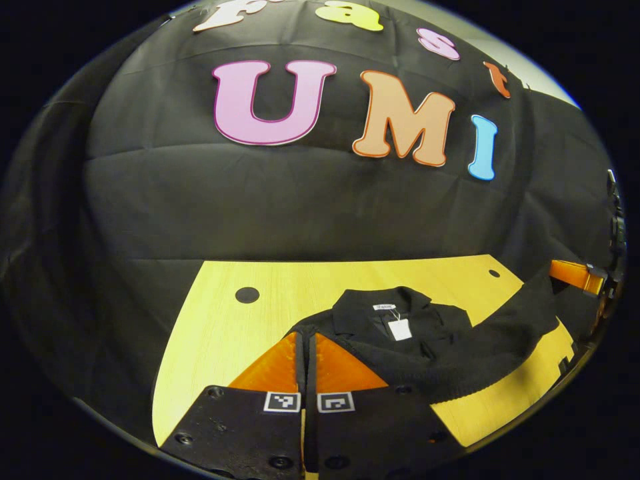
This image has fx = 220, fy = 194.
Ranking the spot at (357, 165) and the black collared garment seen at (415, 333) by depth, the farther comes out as the spot at (357, 165).
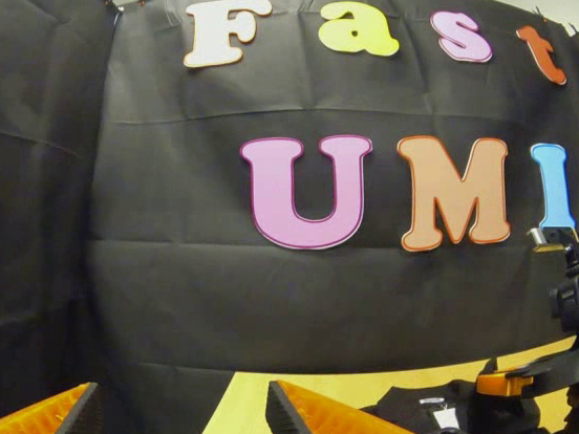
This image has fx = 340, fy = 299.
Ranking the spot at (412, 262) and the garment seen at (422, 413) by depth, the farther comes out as the spot at (412, 262).
